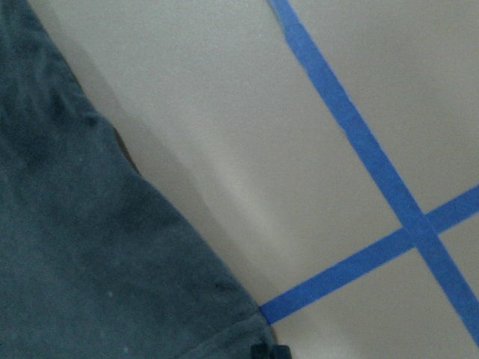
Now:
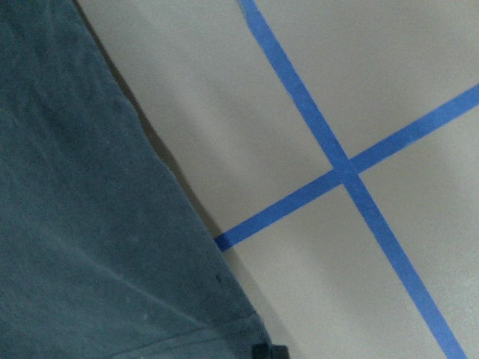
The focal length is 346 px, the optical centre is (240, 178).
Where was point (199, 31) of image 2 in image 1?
[224, 50]
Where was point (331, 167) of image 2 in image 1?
[400, 225]
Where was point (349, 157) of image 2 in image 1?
[424, 211]
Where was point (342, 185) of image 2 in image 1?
[415, 249]
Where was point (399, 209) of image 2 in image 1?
out of view
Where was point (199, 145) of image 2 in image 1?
[221, 193]
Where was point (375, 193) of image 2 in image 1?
[461, 260]
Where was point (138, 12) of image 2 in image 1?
[147, 26]
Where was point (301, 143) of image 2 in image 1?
[358, 192]
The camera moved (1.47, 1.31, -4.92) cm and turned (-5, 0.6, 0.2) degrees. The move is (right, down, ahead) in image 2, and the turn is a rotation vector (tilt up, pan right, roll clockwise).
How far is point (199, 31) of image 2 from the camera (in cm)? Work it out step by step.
Same point in image 1: (224, 50)
Lens distortion: small
Without the rotation = (224, 50) rotated by (5, -0.6, -0.2) degrees = (219, 14)
Shift in x = 219 - 199 = 20 px
Pixels from centre = 219 - 240 = -21 px
Depth = (focal length * move right - pixels from centre * move ahead) / shift = (346 * 1.47 - (-21) * (-4.92)) / 20 = (508.62 - 103.32) / 20 = 405.3 / 20 = 20.3 cm
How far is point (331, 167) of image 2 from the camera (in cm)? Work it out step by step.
Same point in image 1: (400, 225)
Lens distortion: small
Without the rotation = (400, 225) rotated by (5, -0.6, -0.2) degrees = (394, 194)
Shift in x = 394 - 331 = 63 px
Pixels from centre = 394 - 240 = 154 px
Depth = (focal length * move right - pixels from centre * move ahead) / shift = (346 * 1.47 - 154 * (-4.92)) / 63 = (508.62 - (-757.68)) / 63 = 1266.3 / 63 = 20.1 cm
